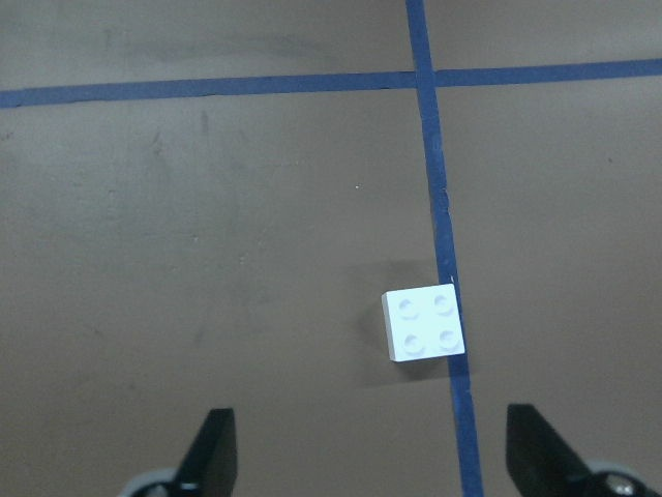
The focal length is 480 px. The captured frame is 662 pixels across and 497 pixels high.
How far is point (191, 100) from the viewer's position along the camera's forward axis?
25.4 cm

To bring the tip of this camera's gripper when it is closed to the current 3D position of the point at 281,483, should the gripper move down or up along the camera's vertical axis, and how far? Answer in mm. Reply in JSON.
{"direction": "down", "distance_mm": 50}

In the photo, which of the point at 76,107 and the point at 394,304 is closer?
the point at 394,304

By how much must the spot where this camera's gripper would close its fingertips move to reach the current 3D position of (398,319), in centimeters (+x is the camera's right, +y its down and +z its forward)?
(1.8, -2.6, 5.7)

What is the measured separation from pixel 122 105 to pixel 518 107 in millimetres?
211

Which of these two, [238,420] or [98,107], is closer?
[238,420]

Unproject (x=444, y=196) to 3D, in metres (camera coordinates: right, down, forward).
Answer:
(0.058, -0.027, 0.250)

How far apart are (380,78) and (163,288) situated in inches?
6.21

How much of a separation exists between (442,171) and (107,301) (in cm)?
18.0

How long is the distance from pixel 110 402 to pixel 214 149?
132mm

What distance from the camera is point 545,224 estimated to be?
0.819 ft

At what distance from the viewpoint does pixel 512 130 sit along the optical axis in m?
0.259

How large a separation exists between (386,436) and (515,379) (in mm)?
69

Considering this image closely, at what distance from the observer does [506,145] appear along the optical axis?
0.257 meters

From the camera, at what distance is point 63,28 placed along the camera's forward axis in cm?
25.9

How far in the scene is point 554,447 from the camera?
0.391 feet

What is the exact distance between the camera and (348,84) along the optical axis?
260mm

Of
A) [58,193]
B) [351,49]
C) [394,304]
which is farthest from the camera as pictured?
[351,49]

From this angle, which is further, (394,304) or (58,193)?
(58,193)

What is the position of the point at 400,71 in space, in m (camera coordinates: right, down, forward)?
(0.037, -0.096, 0.262)

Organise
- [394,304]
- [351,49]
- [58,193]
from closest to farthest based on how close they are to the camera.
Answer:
1. [394,304]
2. [58,193]
3. [351,49]

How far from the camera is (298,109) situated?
25.6 centimetres

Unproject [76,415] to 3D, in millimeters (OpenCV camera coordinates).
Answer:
(-119, 77, 222)

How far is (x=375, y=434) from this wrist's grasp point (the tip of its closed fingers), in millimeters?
73

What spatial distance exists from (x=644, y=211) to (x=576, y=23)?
4.48 inches

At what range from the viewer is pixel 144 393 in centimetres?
22.5

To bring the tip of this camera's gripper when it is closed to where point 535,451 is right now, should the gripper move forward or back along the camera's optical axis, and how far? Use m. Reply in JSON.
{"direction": "back", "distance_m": 0.034}
